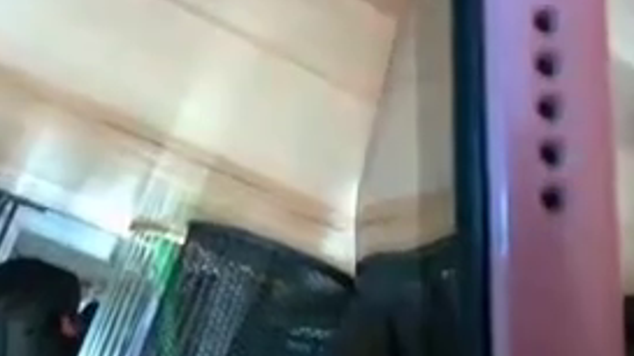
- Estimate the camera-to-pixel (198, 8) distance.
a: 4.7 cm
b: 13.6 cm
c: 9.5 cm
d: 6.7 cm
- b
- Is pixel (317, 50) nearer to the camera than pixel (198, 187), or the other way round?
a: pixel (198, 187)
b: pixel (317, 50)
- b
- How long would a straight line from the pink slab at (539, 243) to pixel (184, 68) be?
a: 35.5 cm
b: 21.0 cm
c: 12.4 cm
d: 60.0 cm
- c
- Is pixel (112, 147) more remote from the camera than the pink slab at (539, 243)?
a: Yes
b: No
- a
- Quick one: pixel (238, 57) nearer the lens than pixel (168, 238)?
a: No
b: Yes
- b
